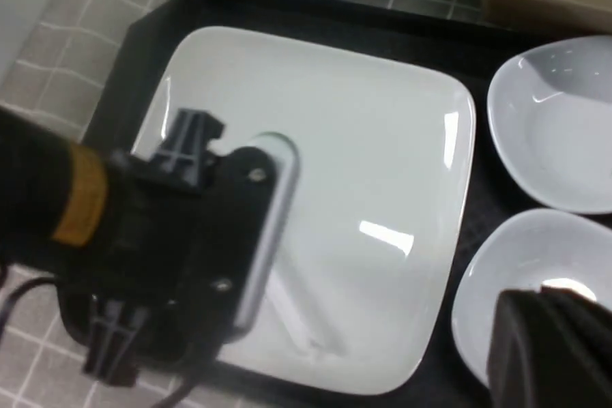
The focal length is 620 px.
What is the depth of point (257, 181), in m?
0.24
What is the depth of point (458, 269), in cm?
41.8
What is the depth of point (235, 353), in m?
0.40
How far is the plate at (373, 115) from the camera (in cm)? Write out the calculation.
Real size ~ 24.0 cm
Edge pixels: (256, 371), (327, 47)
Size in the image = sqrt((327 - 256)**2 + (371 - 47)**2) = 332 px
Distance from the camera = focal length * real size / size in the image = 620 * 24.0 / 332 = 44.8 cm
